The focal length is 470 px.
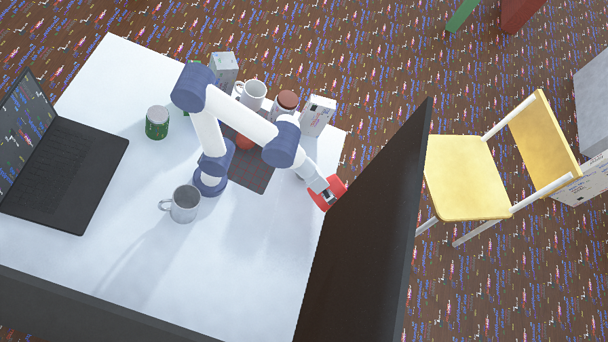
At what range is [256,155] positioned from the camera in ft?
5.145

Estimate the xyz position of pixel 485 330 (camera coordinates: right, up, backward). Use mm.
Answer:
(905, -796, -2356)

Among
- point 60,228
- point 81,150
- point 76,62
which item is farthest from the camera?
point 76,62

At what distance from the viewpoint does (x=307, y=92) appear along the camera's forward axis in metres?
2.734

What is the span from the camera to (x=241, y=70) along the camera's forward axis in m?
2.659

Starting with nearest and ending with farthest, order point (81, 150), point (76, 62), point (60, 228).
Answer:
point (60, 228) → point (81, 150) → point (76, 62)

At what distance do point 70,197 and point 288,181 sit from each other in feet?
2.112

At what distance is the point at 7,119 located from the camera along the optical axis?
1199 mm

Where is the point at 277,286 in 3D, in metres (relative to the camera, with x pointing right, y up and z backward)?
(-0.078, -0.335, -1.378)

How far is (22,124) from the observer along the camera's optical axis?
1258mm

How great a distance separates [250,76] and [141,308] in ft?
5.532

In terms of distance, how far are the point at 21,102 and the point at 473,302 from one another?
2.166 m

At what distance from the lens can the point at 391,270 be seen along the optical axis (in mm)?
1247

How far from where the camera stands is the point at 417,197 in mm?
1300

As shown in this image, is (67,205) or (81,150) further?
(81,150)

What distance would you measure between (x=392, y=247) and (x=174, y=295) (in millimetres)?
607

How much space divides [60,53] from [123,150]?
49.84 inches

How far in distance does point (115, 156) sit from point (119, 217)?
19.1 cm

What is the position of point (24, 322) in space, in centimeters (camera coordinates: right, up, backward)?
(-90.3, -49.1, -152.9)

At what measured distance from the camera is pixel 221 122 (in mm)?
1570

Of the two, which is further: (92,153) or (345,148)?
(345,148)

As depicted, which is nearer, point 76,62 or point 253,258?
point 253,258

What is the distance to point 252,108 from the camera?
5.322 feet
